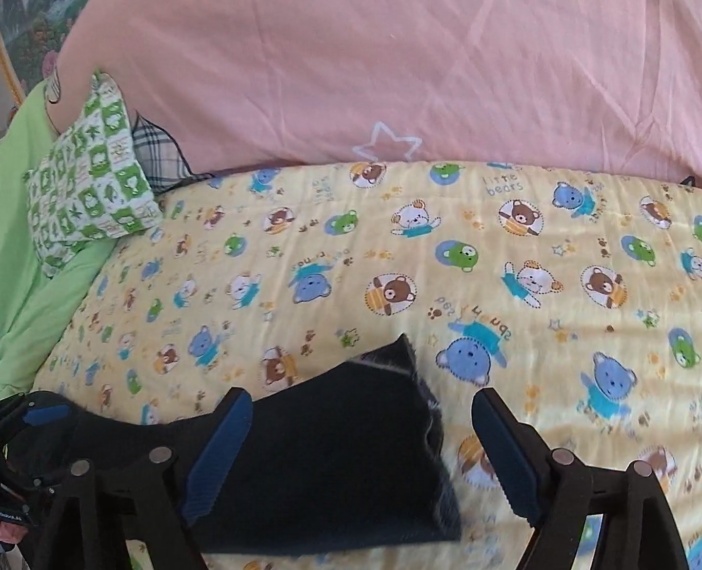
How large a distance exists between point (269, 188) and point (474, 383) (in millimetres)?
247

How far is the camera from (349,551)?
117 millimetres

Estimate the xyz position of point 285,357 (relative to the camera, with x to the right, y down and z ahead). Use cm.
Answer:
(-4.3, 4.6, 19.7)

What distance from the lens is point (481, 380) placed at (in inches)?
5.61

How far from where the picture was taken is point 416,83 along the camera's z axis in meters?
0.202

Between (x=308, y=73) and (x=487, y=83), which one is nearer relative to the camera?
(x=487, y=83)

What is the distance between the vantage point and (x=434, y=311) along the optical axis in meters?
0.173

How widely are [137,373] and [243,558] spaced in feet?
0.642

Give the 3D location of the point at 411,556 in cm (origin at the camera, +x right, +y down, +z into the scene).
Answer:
(2.8, 12.8, 10.6)

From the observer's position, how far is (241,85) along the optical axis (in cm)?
23.5

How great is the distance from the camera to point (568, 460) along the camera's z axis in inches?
2.36

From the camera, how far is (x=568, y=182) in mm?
190

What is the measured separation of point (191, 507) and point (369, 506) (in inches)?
3.52

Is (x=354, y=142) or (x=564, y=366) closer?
(x=564, y=366)

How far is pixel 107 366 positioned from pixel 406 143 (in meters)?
0.375

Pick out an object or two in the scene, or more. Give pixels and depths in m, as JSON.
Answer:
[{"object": "yellow bear-print quilt", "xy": [544, 285], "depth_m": 0.156}, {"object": "dark navy pant leg", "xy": [344, 459], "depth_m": 0.134}]

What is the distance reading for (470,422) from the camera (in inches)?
5.26

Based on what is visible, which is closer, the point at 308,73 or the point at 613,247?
the point at 613,247
